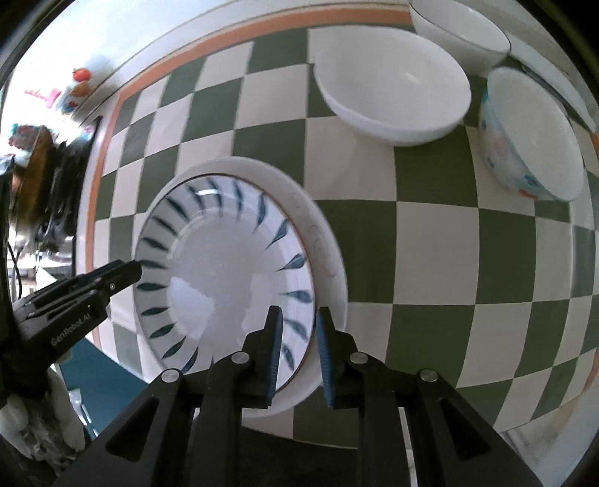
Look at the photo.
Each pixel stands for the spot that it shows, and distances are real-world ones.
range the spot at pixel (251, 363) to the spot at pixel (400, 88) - 0.227 m
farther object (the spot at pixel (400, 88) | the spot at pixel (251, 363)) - the spot at pixel (400, 88)
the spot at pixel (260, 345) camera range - 0.087 m
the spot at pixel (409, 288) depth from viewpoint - 0.163 m
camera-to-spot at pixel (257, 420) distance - 0.196 m
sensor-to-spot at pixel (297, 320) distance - 0.148 m
